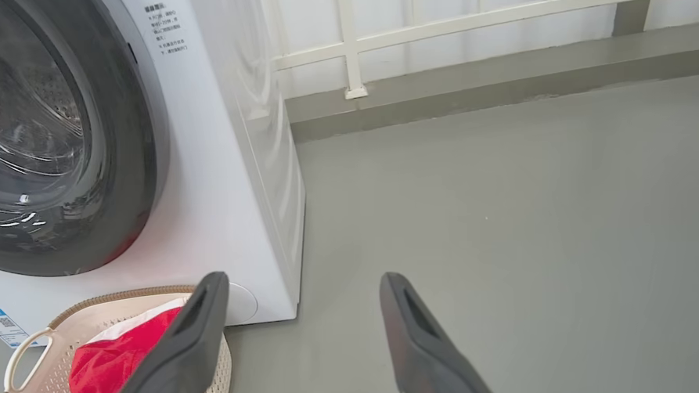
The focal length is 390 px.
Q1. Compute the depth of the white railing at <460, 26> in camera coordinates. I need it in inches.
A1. 53.0 in.

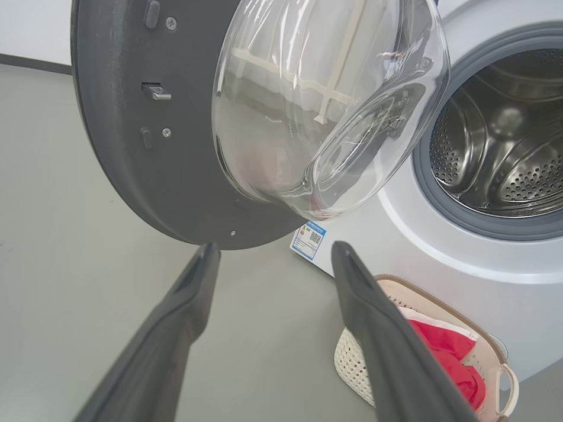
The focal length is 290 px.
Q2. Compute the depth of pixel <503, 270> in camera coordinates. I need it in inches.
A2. 21.5 in.

